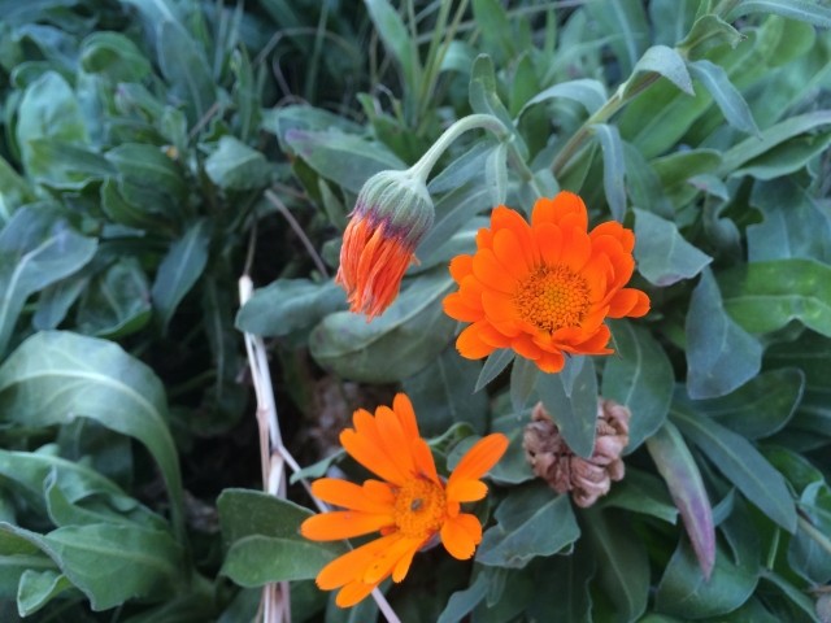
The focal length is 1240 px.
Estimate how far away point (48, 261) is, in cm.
38.3
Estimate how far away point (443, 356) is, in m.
0.357
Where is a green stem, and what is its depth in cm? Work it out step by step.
Position in the image: (452, 136)
Edge pixels: (410, 169), (495, 117)
Apparent span = √((495 − 410)² + (169 − 117)²) = 100 px
Physical span ≈ 2.2 cm
Depth = focal length × physical span ÷ apparent span = 1240 × 2.2 ÷ 100 = 27.3 cm
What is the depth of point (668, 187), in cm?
35.4
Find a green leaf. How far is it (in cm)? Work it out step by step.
Position in the image: (686, 492)
Edge pixels: (662, 426), (709, 576)
Apparent span = √((709 − 662)² + (576 − 426)²) = 157 px
Physical span ≈ 4.0 cm
Depth = focal length × physical span ÷ apparent span = 1240 × 4.0 ÷ 157 = 31.6 cm
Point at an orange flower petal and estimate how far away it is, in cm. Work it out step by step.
Position in the image: (343, 525)
Edge pixels: (300, 530), (394, 519)
Apparent span = √((394 − 300)² + (530 − 519)²) = 95 px
Physical span ≈ 2.3 cm
Depth = focal length × physical span ÷ apparent span = 1240 × 2.3 ÷ 95 = 30.0 cm
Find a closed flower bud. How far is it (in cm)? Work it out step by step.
Position in the image: (383, 239)
Edge pixels: (357, 312), (407, 170)
Apparent span = √((407 − 357)² + (312 − 170)²) = 151 px
Physical span ≈ 3.3 cm
Depth = focal length × physical span ÷ apparent span = 1240 × 3.3 ÷ 151 = 27.1 cm
